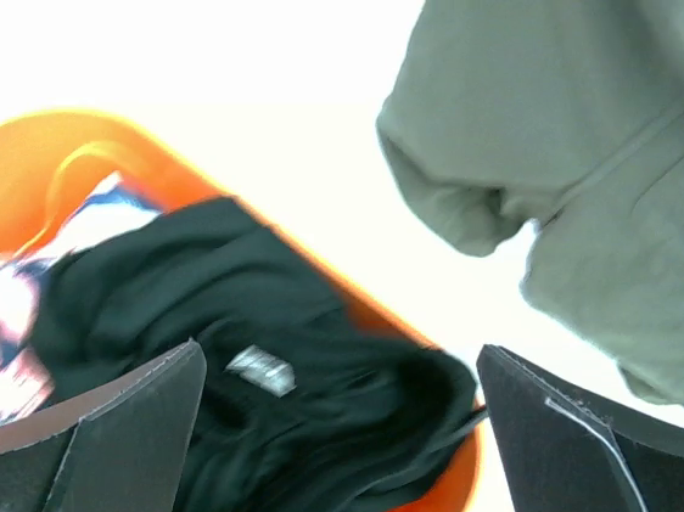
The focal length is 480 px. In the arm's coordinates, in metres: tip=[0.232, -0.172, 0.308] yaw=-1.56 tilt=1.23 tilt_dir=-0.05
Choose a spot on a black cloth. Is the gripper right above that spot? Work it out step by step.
Black cloth: pixel (287, 471)
Going straight down, the gripper lands at: (302, 414)
Offset right in the picture ≈ -0.006 m
Offset up in the picture ≈ -0.033 m
Picture right, in the arm's axes = (cos(yaw), sin(yaw)) = (cos(-1.56), sin(-1.56)) = (0.011, -1.000)
Picture up, in the arm's axes = (-sin(yaw), cos(yaw)) = (1.000, 0.011)
Move = offset right · picture right + offset up · picture up = -0.006 · (0.011, -1.000) + (-0.033) · (1.000, 0.011) = (-0.033, 0.006) m
Target = tip + move = (0.232, -0.172) + (-0.033, 0.006) = (0.199, -0.166) m
Distance to move = √((-0.033)² + 0.006²) = 0.034 m
Lined up (within 0.02 m)? 0.034 ≥ 0.02, so no
